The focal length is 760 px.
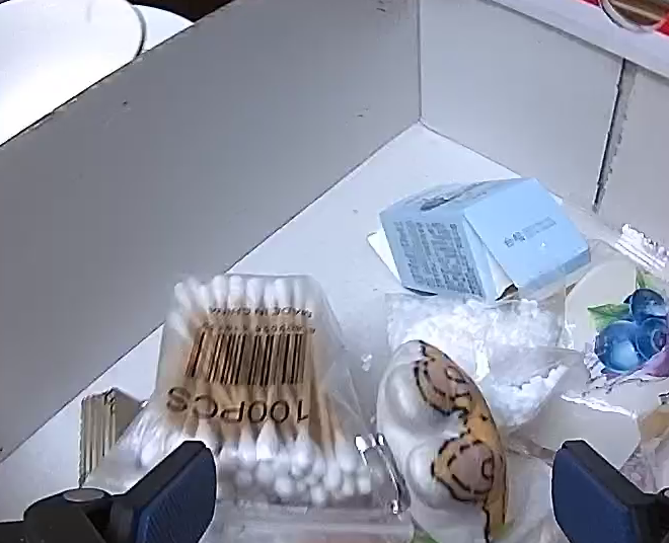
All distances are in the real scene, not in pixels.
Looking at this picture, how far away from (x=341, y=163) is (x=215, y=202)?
0.072 m

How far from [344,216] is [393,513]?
0.583 ft

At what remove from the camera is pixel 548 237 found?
0.223m

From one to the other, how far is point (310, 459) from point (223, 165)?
141mm

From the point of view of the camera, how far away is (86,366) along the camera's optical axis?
27.5 cm

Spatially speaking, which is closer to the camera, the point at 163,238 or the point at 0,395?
the point at 0,395

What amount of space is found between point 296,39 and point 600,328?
0.153 m

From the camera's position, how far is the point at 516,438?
0.197 meters

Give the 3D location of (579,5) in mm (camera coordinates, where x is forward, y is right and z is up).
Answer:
(254, 88, 97)

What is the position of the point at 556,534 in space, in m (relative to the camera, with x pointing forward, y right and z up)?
(0.182, 0.057, -0.068)

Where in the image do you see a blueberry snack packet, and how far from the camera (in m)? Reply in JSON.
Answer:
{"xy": [637, 336], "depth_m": 0.214}

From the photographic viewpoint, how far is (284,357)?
0.199 meters

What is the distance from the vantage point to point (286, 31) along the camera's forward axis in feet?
0.892

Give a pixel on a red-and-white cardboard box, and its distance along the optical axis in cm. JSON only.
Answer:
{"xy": [192, 165], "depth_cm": 26.9}

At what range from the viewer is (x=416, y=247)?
0.273 metres

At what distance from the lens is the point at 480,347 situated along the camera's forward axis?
0.667ft

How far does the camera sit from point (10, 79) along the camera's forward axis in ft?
1.017

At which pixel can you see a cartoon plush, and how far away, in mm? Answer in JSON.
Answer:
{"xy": [444, 439], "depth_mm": 153}

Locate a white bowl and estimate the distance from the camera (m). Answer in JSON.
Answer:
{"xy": [8, 76], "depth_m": 0.310}

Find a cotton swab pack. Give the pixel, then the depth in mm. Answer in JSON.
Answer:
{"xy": [251, 379], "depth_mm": 193}

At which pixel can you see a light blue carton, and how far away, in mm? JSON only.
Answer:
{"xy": [474, 238], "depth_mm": 233}

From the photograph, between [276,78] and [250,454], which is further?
[276,78]
